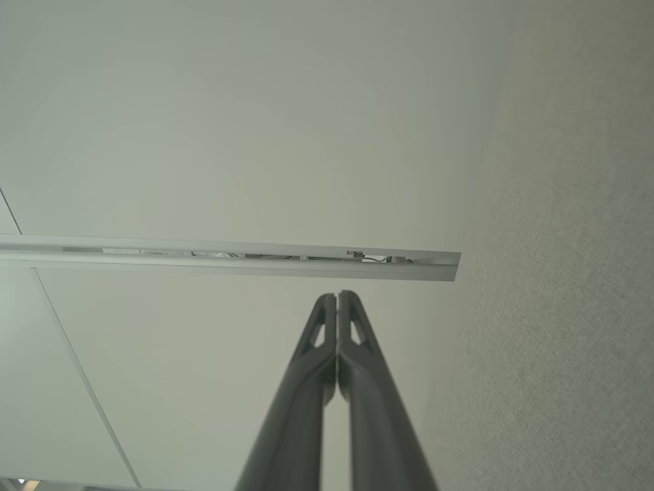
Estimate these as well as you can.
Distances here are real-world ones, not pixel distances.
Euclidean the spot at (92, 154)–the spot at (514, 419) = 826 mm
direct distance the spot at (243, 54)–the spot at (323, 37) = 140 mm
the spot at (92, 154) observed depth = 696 mm
